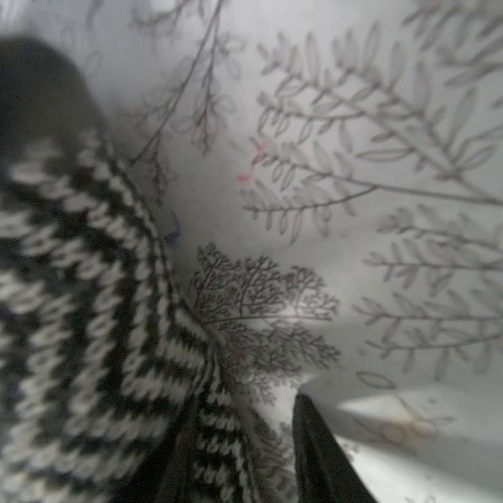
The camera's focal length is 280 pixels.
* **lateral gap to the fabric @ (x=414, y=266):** 3.7 cm to the right
